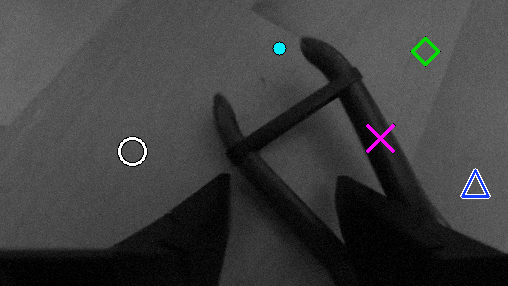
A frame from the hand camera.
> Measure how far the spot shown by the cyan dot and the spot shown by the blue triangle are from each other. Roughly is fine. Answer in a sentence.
From the spot shown by the cyan dot to the spot shown by the blue triangle it is 0.10 meters.
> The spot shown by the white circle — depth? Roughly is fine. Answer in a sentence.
The spot shown by the white circle has a depth from the camera of 0.11 meters.
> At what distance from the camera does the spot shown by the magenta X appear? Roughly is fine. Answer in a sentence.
The camera's distance to the spot shown by the magenta X comes out to 0.10 meters.
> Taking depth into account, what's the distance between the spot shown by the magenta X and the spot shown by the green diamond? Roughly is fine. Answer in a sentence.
The spot shown by the magenta X and the spot shown by the green diamond are 0.07 meters apart.
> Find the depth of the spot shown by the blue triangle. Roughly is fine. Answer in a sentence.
The camera is separated from the spot shown by the blue triangle by 0.12 meters.
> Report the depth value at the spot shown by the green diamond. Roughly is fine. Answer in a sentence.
From the viewpoint of this photo, the spot shown by the green diamond is 0.14 meters away.
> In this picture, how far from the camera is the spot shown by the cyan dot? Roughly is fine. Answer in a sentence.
The depth of the spot shown by the cyan dot is 0.13 meters.
